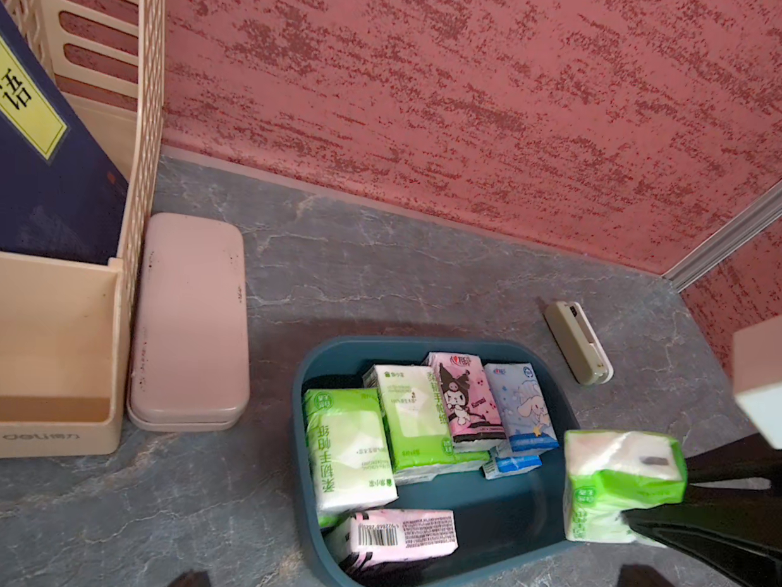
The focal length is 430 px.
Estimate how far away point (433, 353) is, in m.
0.347
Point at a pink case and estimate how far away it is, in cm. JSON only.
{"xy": [190, 386], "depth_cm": 27.6}
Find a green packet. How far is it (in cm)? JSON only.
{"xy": [624, 465], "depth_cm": 19.7}
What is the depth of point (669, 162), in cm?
60.2
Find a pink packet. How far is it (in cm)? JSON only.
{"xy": [477, 431], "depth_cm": 32.7}
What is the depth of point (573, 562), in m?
0.378
